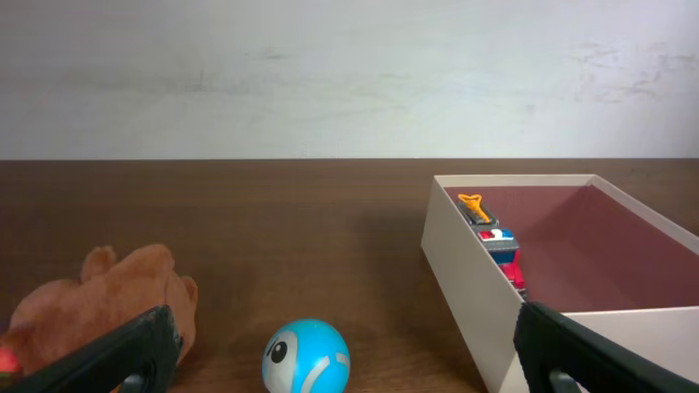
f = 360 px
relative position of the blue ball at x=307, y=353 wrt fingertips in gripper coords
In inches, please. Return JSON. Count right and up and forward as positive. -> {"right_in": -1.0, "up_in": -4.4, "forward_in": 3.3}
Measured only along the gripper's pointing direction, how far away from the fingertips is the brown plush at x=73, y=310 (inches)? Return JSON. -> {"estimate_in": 3.8}
how far is the brown plush at x=73, y=310 off the gripper centerline, left or right (inches)? Return JSON. Use signs: + is right. -> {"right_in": -6.9}
